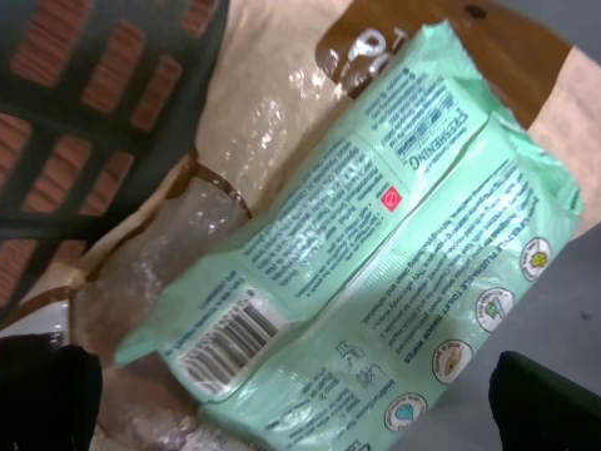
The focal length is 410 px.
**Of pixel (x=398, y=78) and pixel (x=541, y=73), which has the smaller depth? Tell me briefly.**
Of pixel (x=541, y=73) and pixel (x=398, y=78), the one nearer the lens is pixel (x=398, y=78).

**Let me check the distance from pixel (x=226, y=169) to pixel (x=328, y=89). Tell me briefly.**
Straight-line distance, pixel (x=226, y=169) to pixel (x=328, y=89): 3.8 centimetres.

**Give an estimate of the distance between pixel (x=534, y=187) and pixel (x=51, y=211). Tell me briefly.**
The direct distance between pixel (x=534, y=187) and pixel (x=51, y=211) works out to 14.2 centimetres.

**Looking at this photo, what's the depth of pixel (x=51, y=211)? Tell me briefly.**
From where the picture was taken, pixel (x=51, y=211) is about 12.4 centimetres away.

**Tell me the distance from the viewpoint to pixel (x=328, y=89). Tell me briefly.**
From the viewpoint of this photo, pixel (x=328, y=89) is 12.1 centimetres away.

